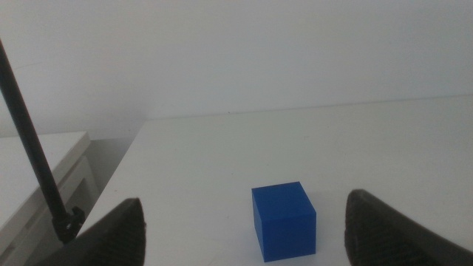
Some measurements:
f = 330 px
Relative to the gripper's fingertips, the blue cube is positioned 3.8 cm right, 10.8 cm down and 14.2 cm forward.
